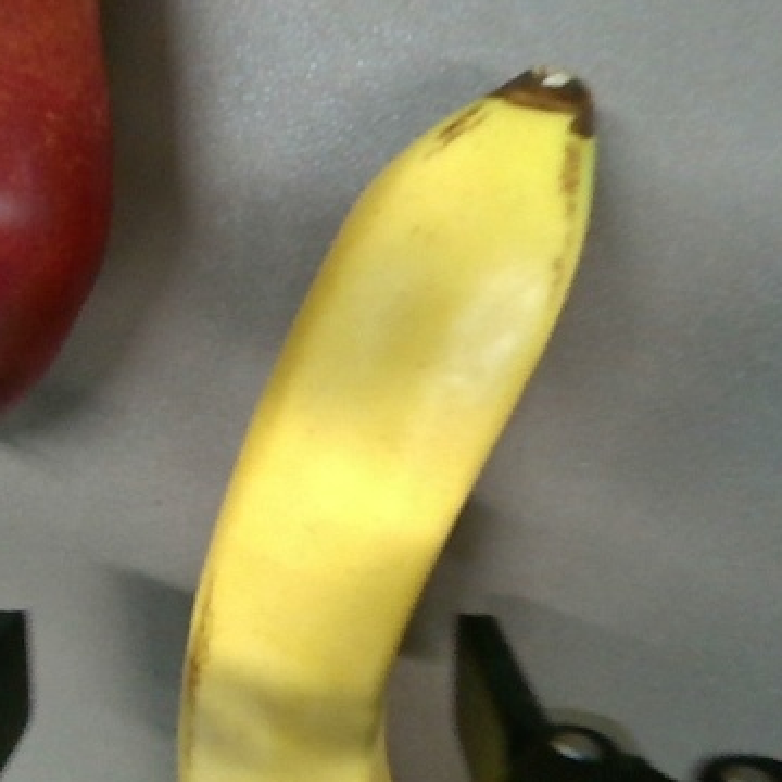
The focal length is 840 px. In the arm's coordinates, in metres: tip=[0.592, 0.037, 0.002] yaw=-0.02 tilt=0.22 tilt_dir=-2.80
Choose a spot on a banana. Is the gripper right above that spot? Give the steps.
Banana: pixel (372, 452)
Going straight down, the gripper lands at: (240, 670)
Gap right in the picture ≈ 0.030 m
Gap up in the picture ≈ 0.055 m
Picture right, in the arm's axes = (cos(yaw), sin(yaw)) = (cos(-0.02), sin(-0.02)) = (1.000, -0.020)
Picture up, in the arm's axes = (-sin(yaw), cos(yaw)) = (0.020, 1.000)
Move = gap right × picture right + gap up × picture up = 0.030 × (1.000, -0.020) + 0.055 × (0.020, 1.000) = (0.031, 0.054) m
Goal = tip + move = (0.592, 0.037) + (0.031, 0.054) = (0.623, 0.091) m
Length of the move = √(0.031² + 0.054²) = 0.062 m
Lined up (within 0.02 m)? 0.062 ≥ 0.02, so no
